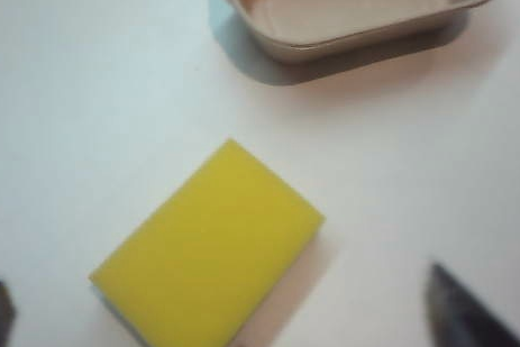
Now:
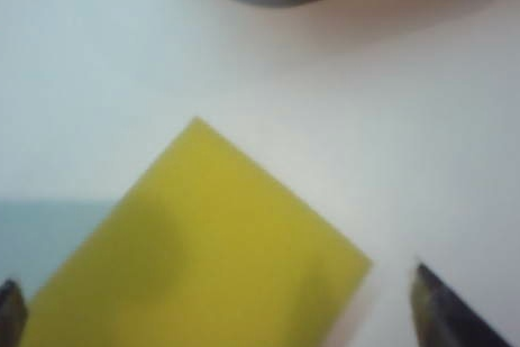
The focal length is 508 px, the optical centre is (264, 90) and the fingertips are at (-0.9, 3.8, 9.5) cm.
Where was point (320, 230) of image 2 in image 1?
[294, 198]
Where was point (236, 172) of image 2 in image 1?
[248, 166]
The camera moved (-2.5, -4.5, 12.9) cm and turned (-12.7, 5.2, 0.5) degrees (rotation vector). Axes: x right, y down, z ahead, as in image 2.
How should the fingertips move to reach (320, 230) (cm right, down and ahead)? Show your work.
Match in image 1: (294, 198)
Lens distortion: small
With the camera's turn undone = (294, 198) rotated by (12.7, -5.2, -0.5) degrees = (248, 84)
Shift in y = 84 - 230 = -146 px
Pixels from centre = 84 - 90 = -6 px
Depth = (focal length * move down - pixels from centre * move ahead) / shift = (508 * (-4.5) - (-6) * 12.9) / (-146) = (-2286 - (-77.4)) / (-146) = -2208.6 / (-146) = 15.1 cm
Right of the camera = (x - centre x) * depth / focal length = (320 - 264) * 15.1 / 508 = 1.7 cm
Down from the camera = (y - centre y) * depth / focal length = (230 - 90) * 15.1 / 508 = 4.2 cm
Offset = (right, down, depth) - fingertips = (1.7, 4.2, 15.1) - (-0.9, 3.8, 9.5) = (2.6, 0.4, 5.6) cm
Between the fingers? no
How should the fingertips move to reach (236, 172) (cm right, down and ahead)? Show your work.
Match in image 1: (248, 166)
Lens distortion: small
With the camera's turn undone = (248, 166) rotated by (12.7, -5.2, -0.5) degrees = (202, 53)
Shift in y = 53 - 172 = -119 px
Pixels from centre = 53 - 90 = -37 px
Depth = (focal length * move down - pixels from centre * move ahead) / shift = (508 * (-4.5) - (-37) * 12.9) / (-119) = (-2286 - (-477.3)) / (-119) = -1808.7 / (-119) = 15.2 cm
Right of the camera = (x - centre x) * depth / focal length = (236 - 264) * 15.2 / 508 = -0.8 cm
Down from the camera = (y - centre y) * depth / focal length = (172 - 90) * 15.2 / 508 = 2.5 cm
Offset = (right, down, depth) - fingertips = (-0.8, 2.5, 15.2) - (-0.9, 3.8, 9.5) = (0.1, -1.3, 5.7) cm
Between the fingers? no
